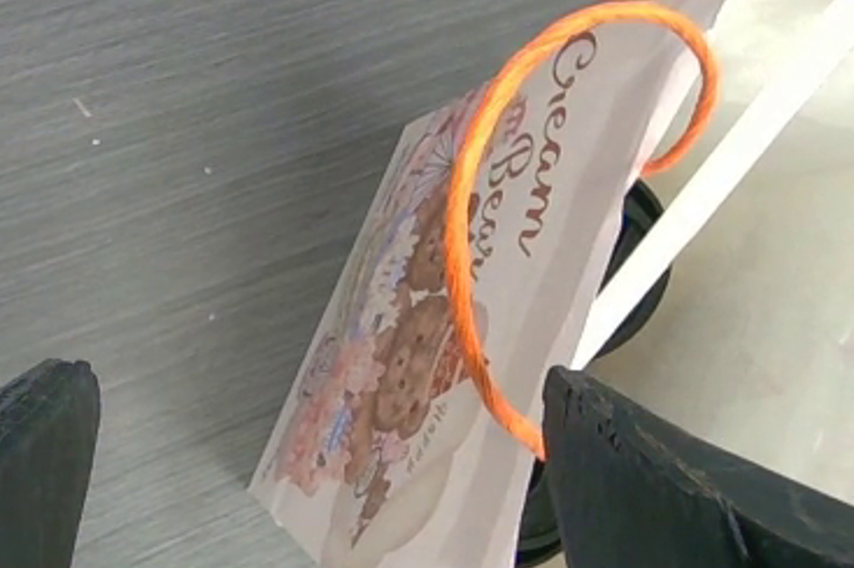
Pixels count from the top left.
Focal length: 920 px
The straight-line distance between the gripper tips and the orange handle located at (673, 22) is 15.4 cm.
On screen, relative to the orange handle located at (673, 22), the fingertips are lower.
